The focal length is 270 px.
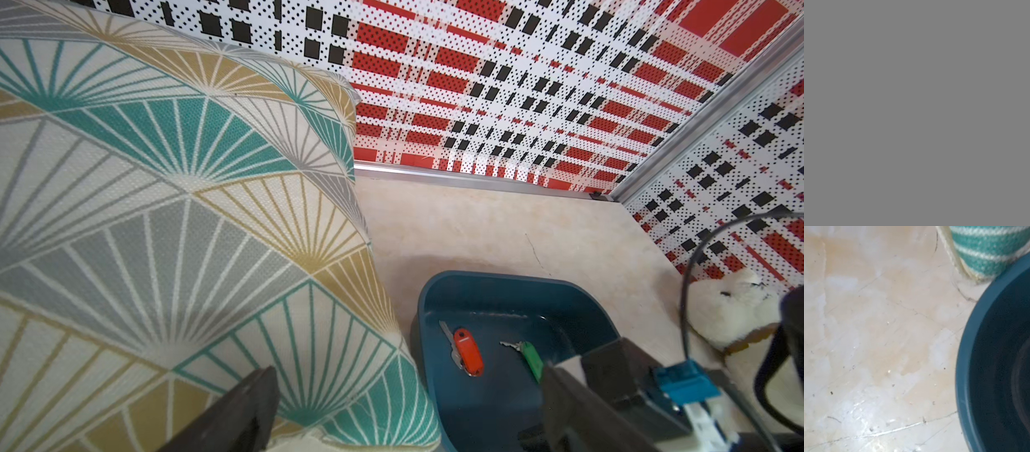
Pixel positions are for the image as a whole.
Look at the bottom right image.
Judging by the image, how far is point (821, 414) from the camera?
0.202m

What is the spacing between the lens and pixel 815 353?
0.214 metres

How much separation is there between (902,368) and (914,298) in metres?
0.045

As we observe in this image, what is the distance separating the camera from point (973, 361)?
0.100 meters

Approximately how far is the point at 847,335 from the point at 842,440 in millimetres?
65

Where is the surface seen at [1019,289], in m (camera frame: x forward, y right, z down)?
(0.107, 0.043, -0.020)

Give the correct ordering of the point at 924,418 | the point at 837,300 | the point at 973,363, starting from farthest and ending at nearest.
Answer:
the point at 837,300
the point at 924,418
the point at 973,363

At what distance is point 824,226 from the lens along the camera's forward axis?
236mm

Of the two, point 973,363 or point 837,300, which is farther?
point 837,300

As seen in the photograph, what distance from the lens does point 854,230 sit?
22.4 centimetres

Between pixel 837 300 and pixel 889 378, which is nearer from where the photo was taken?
pixel 889 378

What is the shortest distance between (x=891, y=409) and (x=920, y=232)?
117mm

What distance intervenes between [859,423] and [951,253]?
0.125 m

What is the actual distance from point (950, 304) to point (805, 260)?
12.0 centimetres

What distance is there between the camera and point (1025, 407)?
0.143 meters

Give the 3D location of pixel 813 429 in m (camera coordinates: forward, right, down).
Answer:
(0.202, -0.064, 0.056)

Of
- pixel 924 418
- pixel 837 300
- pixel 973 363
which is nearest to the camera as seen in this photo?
pixel 973 363

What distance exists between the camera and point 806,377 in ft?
0.699

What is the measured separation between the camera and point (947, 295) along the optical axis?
0.597 feet

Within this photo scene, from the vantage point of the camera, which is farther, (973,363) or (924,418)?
(924,418)

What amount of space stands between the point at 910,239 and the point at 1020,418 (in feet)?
0.454

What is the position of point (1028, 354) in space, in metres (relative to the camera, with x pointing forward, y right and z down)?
(0.148, 0.067, 0.008)

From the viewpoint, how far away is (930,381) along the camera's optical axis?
0.573 ft
